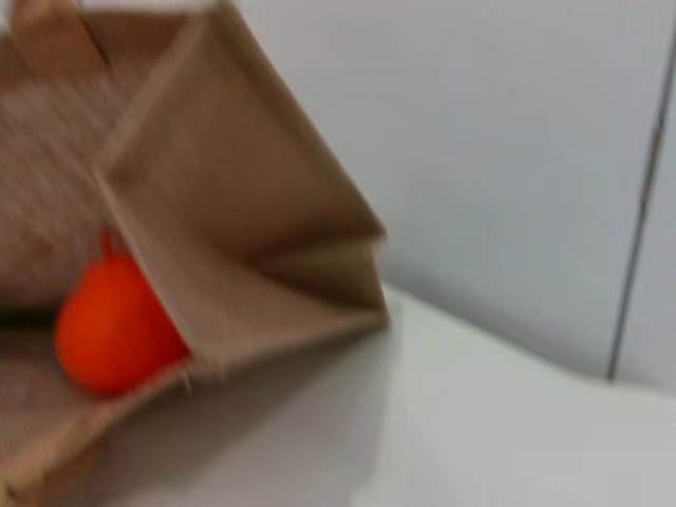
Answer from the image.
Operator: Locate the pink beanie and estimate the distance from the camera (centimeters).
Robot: pink beanie not found
Operator: Say the depth of pixel <588, 219>. (Unit: centimeters) Leave out the unit.
Robot: 33.1
Operator: Could you estimate how far the orange is from the camera? (Unit: centimeters) Leave out the unit.
Robot: 32.2
Operator: Find the distance between pixel <7, 116> and pixel <52, 227>. (Unit: centimeters) Leave out the unit.
Robot: 6.4
